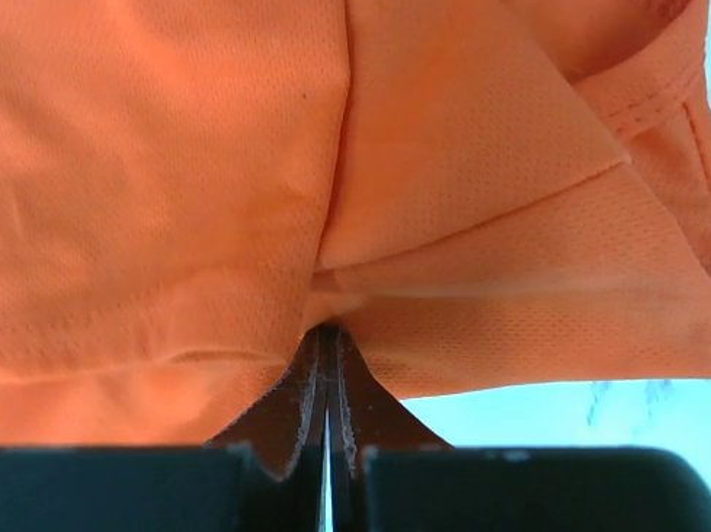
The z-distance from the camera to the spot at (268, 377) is 0.140 m.
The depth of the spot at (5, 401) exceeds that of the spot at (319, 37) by 0.036 m.
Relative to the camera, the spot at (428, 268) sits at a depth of 0.128 m.
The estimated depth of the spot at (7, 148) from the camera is 0.140 m.
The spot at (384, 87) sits 0.124 m from the camera.
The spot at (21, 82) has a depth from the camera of 0.137 m.
